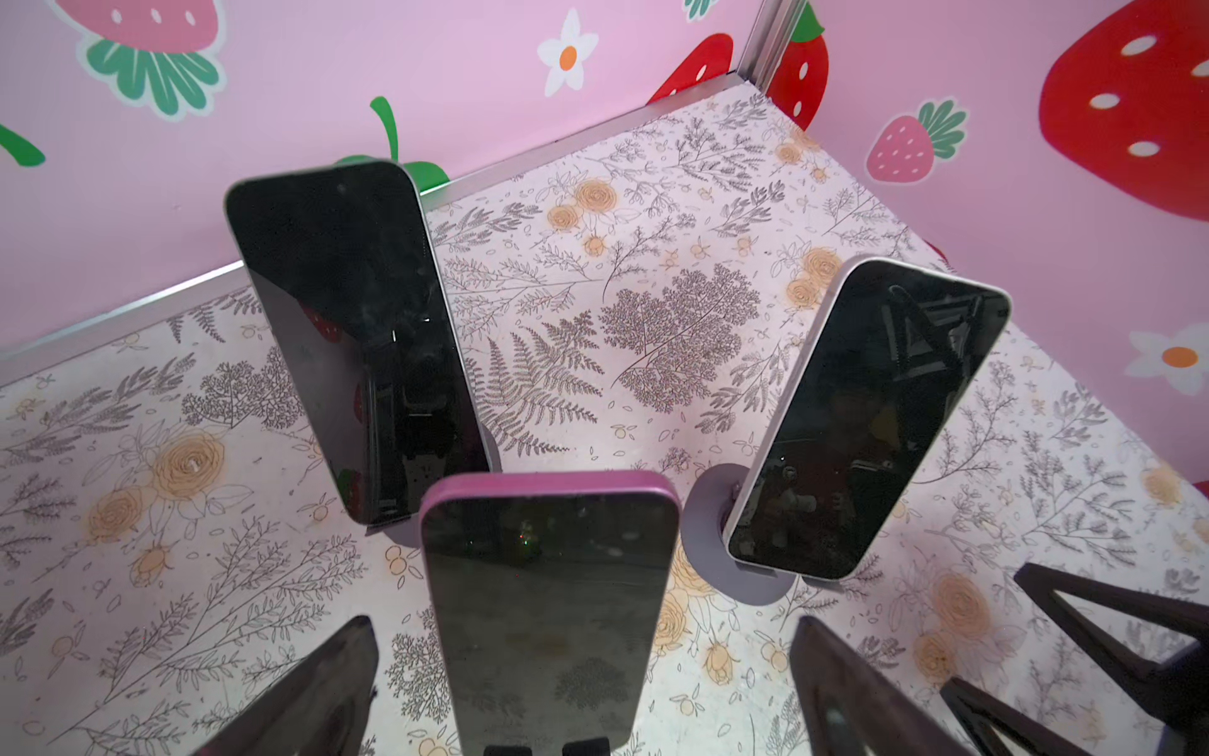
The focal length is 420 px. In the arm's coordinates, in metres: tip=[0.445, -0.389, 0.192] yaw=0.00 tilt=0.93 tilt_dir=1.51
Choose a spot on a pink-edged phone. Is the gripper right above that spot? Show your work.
Pink-edged phone: pixel (546, 608)
Going straight down, the gripper lands at: (571, 635)
Offset right in the image ≈ -0.008 m
Offset up in the image ≈ 0.007 m
Image right, in the arm's axes = (cos(yaw), sin(yaw)) = (cos(0.00), sin(0.00)) = (1.000, 0.000)
Image up, in the arm's axes = (-sin(yaw), cos(yaw)) = (0.000, 1.000)
Move = offset right × image right + offset up × image up = -0.008 × (1.000, 0.000) + 0.007 × (0.000, 1.000) = (-0.008, 0.007) m
Target = tip + move = (0.445, -0.389) + (-0.008, 0.007) = (0.437, -0.382) m
Distance to move = √((-0.008)² + 0.007²) = 0.011 m
Lined up (within 0.02 m)? 0.011 < 0.02, so yes
